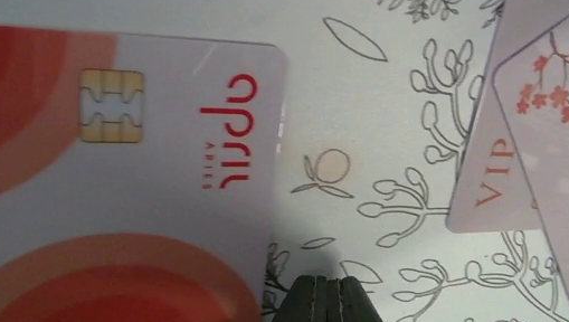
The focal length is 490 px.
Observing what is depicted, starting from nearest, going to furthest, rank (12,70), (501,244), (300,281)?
(12,70), (300,281), (501,244)

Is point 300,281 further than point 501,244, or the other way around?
point 501,244

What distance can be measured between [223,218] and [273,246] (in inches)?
0.46

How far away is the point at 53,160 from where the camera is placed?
0.074 meters

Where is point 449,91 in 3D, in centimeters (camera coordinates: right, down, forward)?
(3.2, -1.3, 9.0)

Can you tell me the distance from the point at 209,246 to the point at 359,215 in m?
0.029

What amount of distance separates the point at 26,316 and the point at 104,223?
0.79 inches

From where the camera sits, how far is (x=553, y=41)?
0.303 feet

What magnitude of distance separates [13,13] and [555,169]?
0.108 meters

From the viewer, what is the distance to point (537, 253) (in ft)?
0.375

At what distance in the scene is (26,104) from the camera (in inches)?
2.76

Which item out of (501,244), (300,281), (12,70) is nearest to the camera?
(12,70)

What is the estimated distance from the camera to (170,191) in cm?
8.1

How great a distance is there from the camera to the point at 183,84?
0.246 feet

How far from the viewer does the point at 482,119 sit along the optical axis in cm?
9.4

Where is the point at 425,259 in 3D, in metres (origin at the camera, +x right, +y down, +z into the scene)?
(0.031, 0.021, 0.104)

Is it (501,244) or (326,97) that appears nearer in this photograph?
(326,97)

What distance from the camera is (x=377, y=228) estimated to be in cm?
9.7

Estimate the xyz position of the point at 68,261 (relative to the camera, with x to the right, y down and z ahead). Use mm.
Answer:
(-34, 16, 81)

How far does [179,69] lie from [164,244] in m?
0.030

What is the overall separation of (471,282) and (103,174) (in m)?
0.083

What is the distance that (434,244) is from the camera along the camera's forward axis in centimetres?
10.3

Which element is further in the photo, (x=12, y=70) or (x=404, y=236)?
(x=404, y=236)
